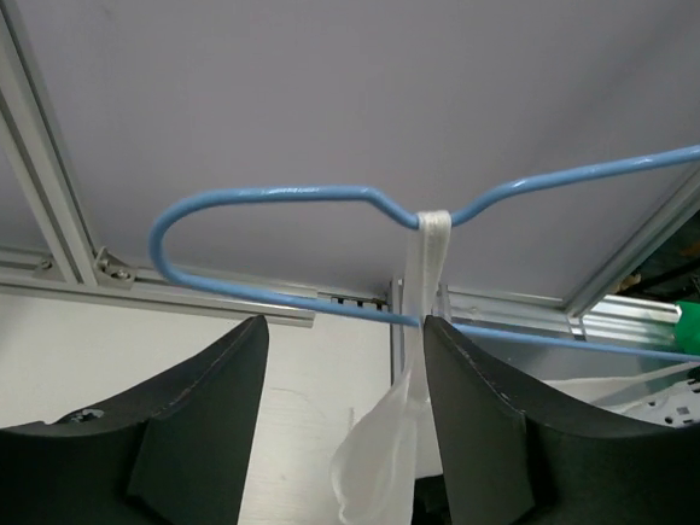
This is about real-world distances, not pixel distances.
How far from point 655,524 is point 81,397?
2.031 ft

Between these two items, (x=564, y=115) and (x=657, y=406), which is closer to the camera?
(x=657, y=406)

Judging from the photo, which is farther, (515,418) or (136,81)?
(136,81)

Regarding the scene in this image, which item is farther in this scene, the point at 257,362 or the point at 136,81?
the point at 136,81

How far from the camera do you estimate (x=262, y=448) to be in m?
0.54

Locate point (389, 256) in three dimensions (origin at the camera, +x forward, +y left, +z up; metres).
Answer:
(0.688, -0.057, 0.008)

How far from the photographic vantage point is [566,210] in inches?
23.69

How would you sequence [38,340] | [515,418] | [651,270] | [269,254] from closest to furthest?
[515,418] < [38,340] < [269,254] < [651,270]

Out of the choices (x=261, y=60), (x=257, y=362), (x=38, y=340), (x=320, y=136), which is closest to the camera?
(x=257, y=362)

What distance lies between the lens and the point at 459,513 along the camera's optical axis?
102 millimetres

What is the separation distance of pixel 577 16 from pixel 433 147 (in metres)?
0.18

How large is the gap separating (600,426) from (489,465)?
0.02m

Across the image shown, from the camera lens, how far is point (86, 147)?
0.56 meters

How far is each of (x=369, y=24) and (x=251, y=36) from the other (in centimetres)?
11.0

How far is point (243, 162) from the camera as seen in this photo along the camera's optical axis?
56.0 centimetres

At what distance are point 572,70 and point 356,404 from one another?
0.44 meters

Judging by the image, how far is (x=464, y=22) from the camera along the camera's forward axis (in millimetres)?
423

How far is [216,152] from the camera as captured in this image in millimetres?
551

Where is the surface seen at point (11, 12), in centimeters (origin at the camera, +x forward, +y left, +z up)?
(36.1, 25.8, 19.0)

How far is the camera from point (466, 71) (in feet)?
1.51

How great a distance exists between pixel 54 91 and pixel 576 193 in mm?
604

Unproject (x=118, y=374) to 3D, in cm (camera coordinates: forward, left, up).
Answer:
(56.7, 28.0, -13.6)

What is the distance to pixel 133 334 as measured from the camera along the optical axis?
602 mm
